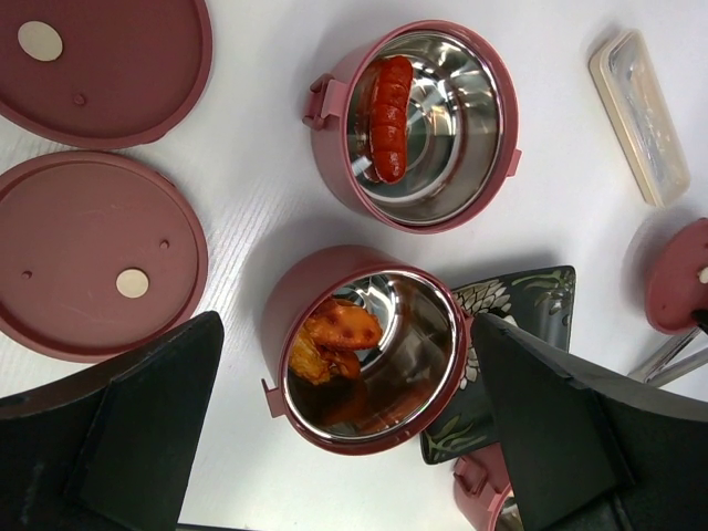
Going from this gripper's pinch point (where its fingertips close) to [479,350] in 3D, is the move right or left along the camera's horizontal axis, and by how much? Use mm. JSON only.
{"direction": "right", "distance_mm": 44}

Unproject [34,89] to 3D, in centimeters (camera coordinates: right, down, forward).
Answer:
(-19.3, -10.8, 25.6)

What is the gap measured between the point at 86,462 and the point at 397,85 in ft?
1.018

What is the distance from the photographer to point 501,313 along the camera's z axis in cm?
44.1

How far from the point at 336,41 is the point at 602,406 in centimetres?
32.1

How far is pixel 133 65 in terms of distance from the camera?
0.896 ft

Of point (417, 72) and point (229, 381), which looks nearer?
point (417, 72)

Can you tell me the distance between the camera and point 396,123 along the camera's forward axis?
0.328m

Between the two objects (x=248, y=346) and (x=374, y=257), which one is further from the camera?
(x=248, y=346)

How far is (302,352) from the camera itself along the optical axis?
349 mm

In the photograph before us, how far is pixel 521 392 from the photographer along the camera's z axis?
11.0 cm

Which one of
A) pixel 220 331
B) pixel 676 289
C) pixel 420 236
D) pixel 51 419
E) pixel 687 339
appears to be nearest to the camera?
pixel 51 419

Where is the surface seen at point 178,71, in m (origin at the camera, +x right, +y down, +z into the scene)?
(-0.117, -0.132, 0.284)

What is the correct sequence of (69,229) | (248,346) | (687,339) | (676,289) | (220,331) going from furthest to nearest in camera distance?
1. (687,339)
2. (676,289)
3. (248,346)
4. (69,229)
5. (220,331)

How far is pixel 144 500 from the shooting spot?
0.309 ft

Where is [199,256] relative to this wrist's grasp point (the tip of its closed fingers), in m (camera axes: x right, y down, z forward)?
(-0.112, -0.029, 0.166)

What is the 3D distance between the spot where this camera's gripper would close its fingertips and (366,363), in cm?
25.1

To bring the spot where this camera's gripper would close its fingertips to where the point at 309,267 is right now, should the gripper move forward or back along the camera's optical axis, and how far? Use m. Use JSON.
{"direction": "forward", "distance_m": 0.176}

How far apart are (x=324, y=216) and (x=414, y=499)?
13.45 inches

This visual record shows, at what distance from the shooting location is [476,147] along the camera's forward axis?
344 mm

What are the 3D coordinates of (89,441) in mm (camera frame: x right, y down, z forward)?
(-47, 30, 74)

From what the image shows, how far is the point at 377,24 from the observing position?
0.331 metres

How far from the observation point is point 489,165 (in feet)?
1.115

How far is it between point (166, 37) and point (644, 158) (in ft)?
1.534

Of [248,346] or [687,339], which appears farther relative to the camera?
[687,339]

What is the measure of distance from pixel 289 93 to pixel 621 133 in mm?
350

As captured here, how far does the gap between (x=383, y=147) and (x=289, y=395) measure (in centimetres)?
19.5
